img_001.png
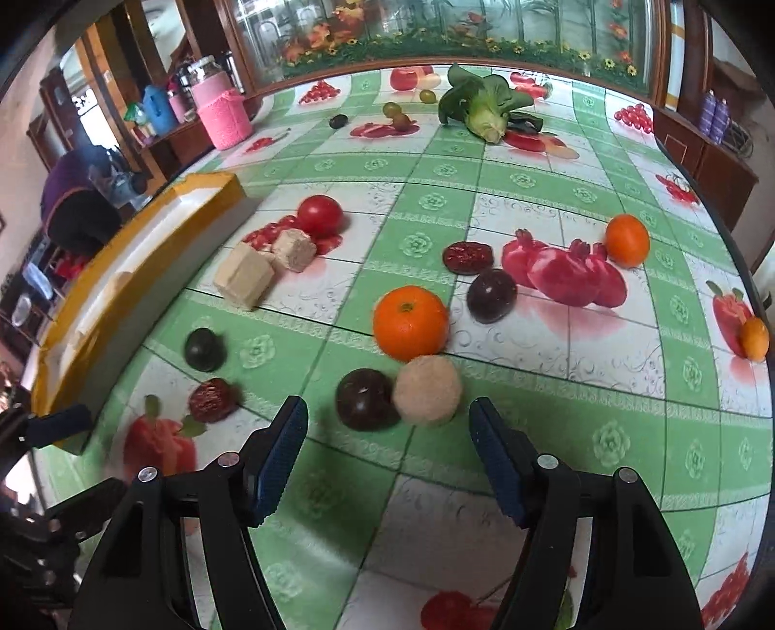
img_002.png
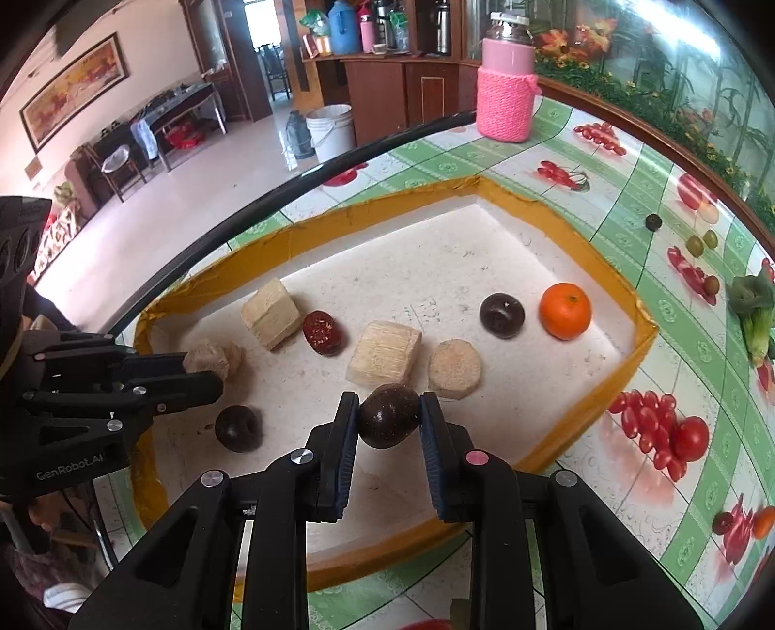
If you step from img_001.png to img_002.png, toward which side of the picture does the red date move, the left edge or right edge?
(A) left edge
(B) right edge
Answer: (A)
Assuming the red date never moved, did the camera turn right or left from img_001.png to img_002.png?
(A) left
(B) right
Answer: (B)
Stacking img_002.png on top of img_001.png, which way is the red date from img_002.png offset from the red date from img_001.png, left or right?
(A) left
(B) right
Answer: (A)
